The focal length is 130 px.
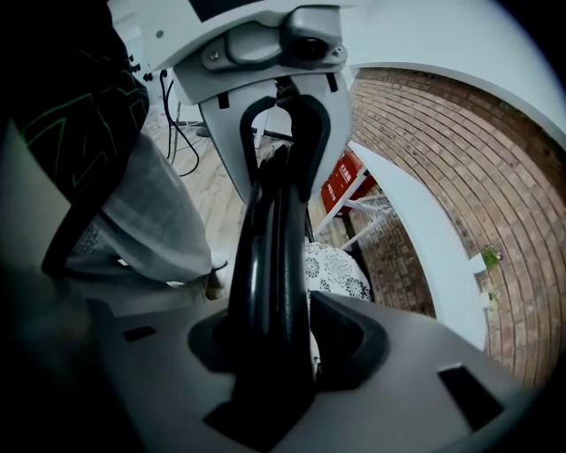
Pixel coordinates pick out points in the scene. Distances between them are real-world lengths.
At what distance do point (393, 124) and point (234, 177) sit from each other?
51.49 inches

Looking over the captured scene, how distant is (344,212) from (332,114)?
1.277 metres

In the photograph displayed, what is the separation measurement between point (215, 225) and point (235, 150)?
922 mm

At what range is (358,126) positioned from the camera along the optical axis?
1124 millimetres

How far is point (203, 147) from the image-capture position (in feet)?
4.377

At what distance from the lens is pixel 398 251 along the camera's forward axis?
699mm

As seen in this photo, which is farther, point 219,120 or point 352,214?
point 352,214

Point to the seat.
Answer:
(336,270)

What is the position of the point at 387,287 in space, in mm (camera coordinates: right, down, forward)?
(670, 416, 720)

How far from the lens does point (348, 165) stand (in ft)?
3.273

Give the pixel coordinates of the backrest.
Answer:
(271, 257)

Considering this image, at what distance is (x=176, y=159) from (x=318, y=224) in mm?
1667

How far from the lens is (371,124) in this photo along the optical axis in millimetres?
945

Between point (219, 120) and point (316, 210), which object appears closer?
point (219, 120)

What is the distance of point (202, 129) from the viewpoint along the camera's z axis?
5.019 feet

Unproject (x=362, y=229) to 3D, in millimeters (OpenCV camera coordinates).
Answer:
(635, 31, 1050)

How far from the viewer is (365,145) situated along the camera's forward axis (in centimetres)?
103.9

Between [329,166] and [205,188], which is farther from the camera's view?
[205,188]

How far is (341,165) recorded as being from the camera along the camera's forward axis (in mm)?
1100
